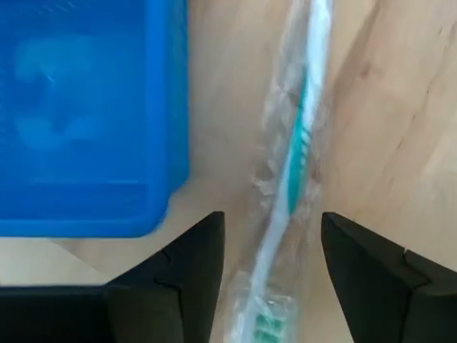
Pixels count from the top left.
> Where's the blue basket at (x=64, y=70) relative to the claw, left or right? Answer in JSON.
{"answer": "left"}
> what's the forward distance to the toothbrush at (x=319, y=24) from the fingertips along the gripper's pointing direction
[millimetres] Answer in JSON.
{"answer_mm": 33}
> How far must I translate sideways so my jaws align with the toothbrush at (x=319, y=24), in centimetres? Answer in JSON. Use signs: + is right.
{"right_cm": 1.7}
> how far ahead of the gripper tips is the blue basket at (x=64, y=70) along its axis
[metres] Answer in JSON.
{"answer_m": 0.041}
